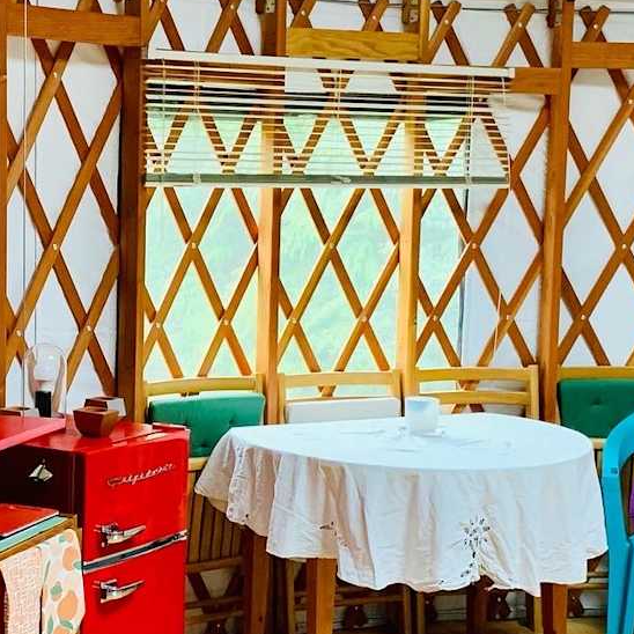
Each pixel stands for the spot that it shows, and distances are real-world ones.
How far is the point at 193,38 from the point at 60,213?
0.70 meters

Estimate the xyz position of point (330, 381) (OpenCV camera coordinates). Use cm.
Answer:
(4, 21, 461)

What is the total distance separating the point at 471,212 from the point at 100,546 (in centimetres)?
197

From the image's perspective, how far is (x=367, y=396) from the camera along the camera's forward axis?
192 inches

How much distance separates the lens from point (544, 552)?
3.83 m

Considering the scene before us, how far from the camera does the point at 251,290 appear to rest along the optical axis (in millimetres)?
4998

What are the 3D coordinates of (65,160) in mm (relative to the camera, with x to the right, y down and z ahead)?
(-720, -449, 4059)

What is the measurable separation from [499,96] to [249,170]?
92cm

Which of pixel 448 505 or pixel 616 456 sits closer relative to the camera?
pixel 448 505

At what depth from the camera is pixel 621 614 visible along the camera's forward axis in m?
4.25

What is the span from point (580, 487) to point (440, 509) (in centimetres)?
44

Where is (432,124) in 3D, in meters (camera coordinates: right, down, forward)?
(0.36, -0.62, 4.64)

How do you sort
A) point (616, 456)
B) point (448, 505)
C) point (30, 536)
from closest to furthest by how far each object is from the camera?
1. point (30, 536)
2. point (448, 505)
3. point (616, 456)

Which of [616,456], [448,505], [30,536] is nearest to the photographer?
[30,536]

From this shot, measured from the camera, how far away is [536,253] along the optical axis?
4.89 m

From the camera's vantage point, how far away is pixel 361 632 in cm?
472

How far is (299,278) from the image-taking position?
16.2 ft

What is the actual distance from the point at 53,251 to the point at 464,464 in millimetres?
1283

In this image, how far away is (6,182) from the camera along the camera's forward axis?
384 cm

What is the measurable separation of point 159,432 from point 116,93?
1.12 m

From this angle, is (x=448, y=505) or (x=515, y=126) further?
(x=515, y=126)

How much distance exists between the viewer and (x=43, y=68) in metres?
3.96

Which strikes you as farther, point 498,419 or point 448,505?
point 498,419
